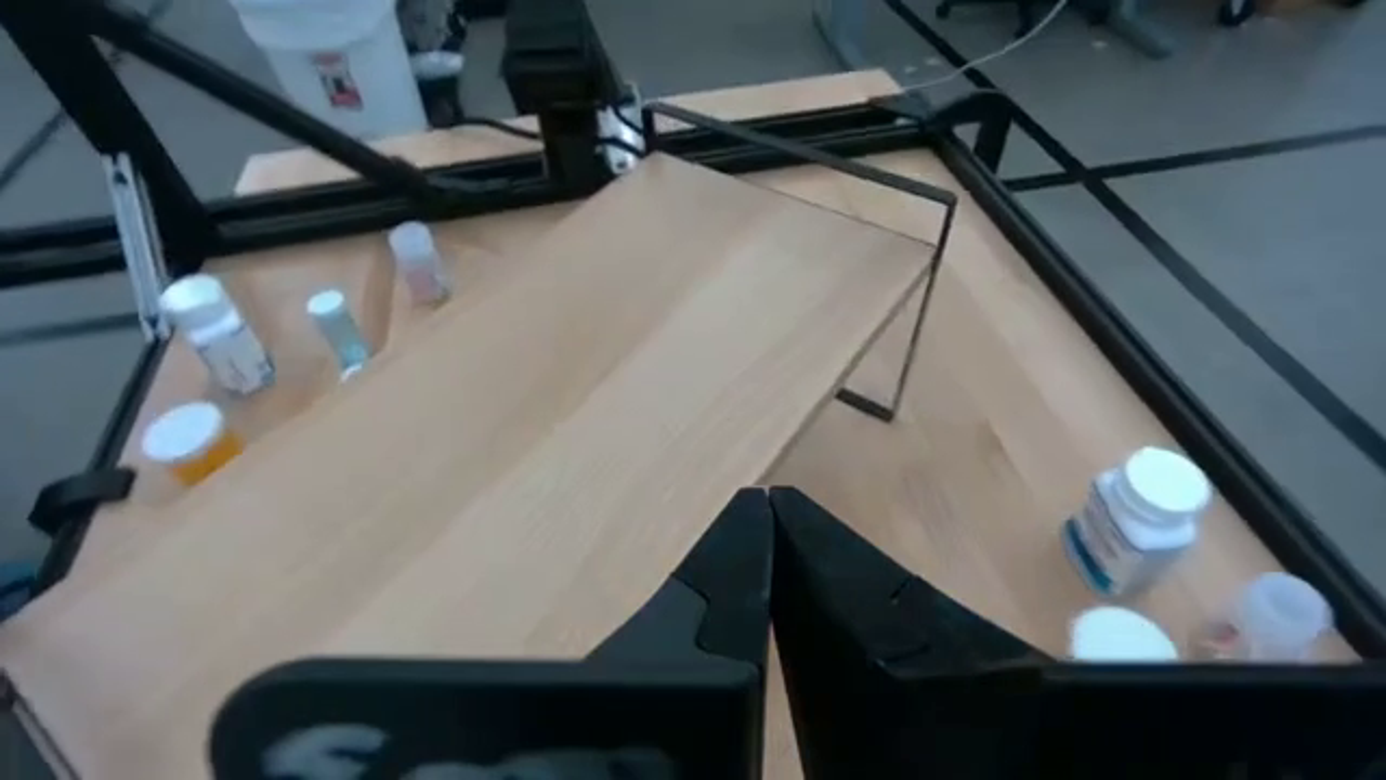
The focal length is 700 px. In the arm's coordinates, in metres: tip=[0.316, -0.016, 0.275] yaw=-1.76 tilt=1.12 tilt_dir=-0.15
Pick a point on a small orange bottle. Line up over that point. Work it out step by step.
Small orange bottle: at (189, 443)
Where the gripper would land: (763, 774)
Gap right in the picture ≈ -0.331 m
Gap up in the picture ≈ 0.202 m
Picture right, in the arm's axes = (cos(yaw), sin(yaw)) = (cos(-1.76), sin(-1.76)) = (-0.188, -0.982)
Picture up, in the arm's axes = (-sin(yaw), cos(yaw)) = (0.982, -0.188)
Move = gap right × picture right + gap up × picture up = -0.331 × (-0.188, -0.982) + 0.202 × (0.982, -0.188) = (0.261, 0.287) m
Goal = tip + move = (0.316, -0.016) + (0.261, 0.287) = (0.577, 0.271) m
Distance to move = √(0.261² + 0.287²) = 0.388 m
Lined up before the move (within 0.02 m)? 0.388 ≥ 0.02, so no
